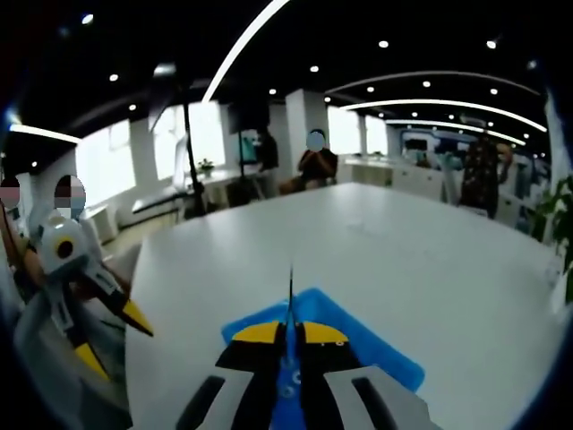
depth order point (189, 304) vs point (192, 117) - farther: point (192, 117)
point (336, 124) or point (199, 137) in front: point (199, 137)
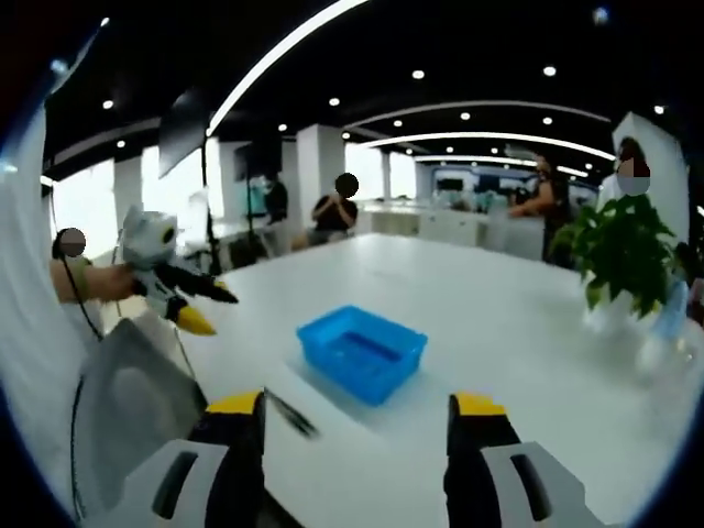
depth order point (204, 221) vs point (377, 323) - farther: point (204, 221)
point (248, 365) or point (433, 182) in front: point (248, 365)
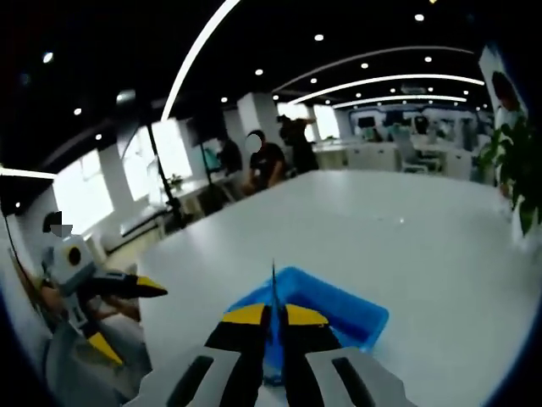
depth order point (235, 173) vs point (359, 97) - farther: point (359, 97)
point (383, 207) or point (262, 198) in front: point (383, 207)
